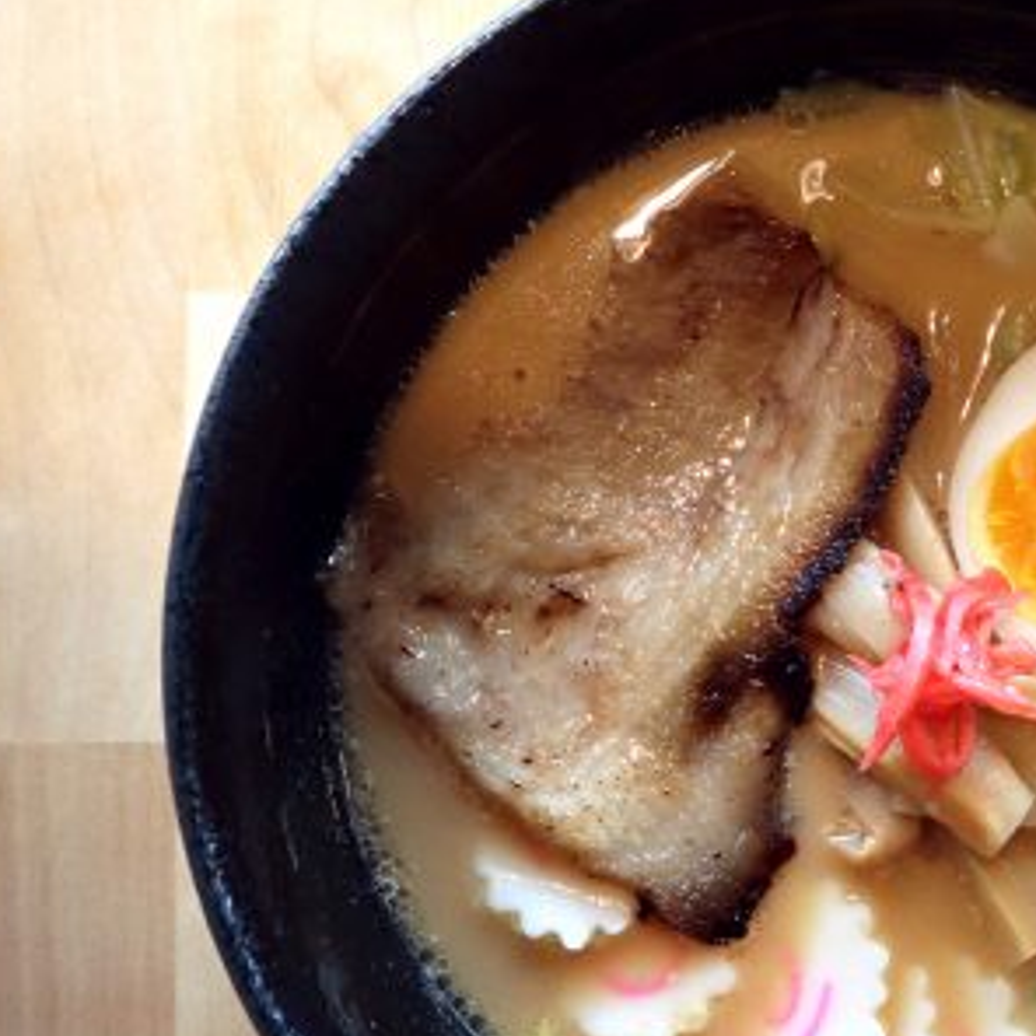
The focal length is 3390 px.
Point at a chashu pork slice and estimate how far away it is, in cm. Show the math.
Pixel: (649, 561)
Edges: (544, 834), (775, 218)
Apparent size = √((775 - 544)² + (834 - 218)²) = 658 px
True size ≈ 9.8 cm
Depth = focal length × true size / apparent size = 3390 × 9.8 / 658 = 50.5 cm
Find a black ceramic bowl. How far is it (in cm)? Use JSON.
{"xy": [313, 453], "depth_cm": 47.7}
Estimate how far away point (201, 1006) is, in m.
0.496
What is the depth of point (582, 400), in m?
0.506
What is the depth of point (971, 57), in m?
0.501
